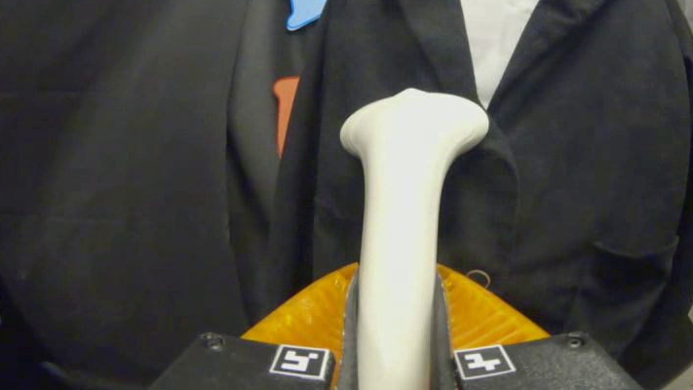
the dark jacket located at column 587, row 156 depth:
18.8 centimetres.
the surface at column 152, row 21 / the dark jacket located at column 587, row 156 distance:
87.9 centimetres.
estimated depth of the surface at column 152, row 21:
54.1 centimetres.
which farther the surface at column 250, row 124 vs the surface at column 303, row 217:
The surface at column 250, row 124.
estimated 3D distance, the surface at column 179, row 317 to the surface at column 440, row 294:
100.9 centimetres.
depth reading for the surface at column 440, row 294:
11.7 centimetres.
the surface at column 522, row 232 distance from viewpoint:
21.8 centimetres.
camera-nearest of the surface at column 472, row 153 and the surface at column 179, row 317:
The surface at column 472, row 153.
